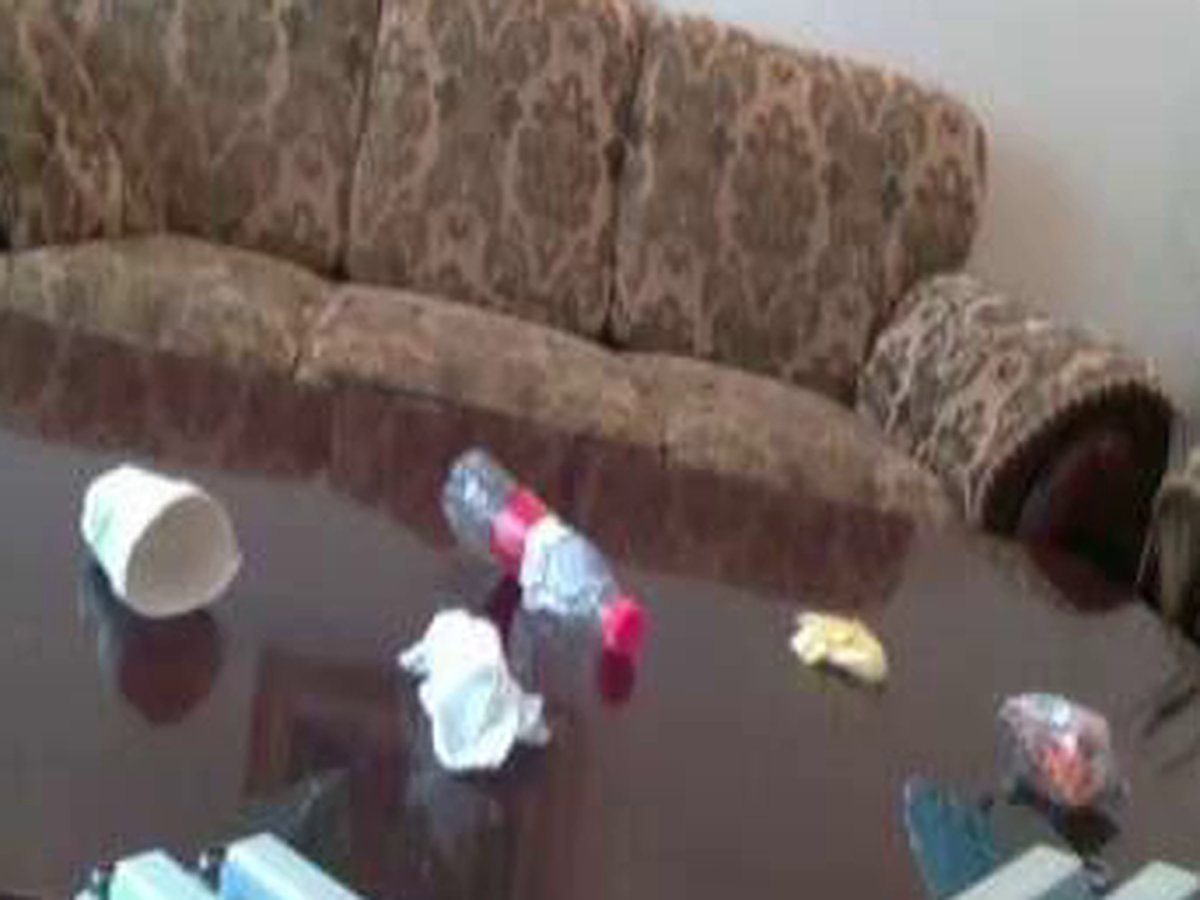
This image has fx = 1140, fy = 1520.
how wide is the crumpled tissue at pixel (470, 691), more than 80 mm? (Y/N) N
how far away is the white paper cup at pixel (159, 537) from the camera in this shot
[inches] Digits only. 30.0
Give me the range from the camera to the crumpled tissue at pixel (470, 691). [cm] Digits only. 71.6
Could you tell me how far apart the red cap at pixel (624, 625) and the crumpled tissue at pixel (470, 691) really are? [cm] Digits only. 20.8
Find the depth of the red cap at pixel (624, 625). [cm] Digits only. 89.5
